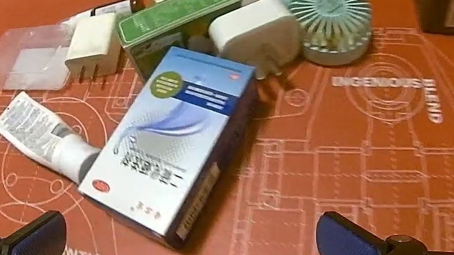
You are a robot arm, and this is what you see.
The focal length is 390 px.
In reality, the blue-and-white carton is 6.9 centimeters wide.
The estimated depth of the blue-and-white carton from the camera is 22.3 centimeters.
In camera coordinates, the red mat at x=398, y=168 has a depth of 21.8 centimeters.
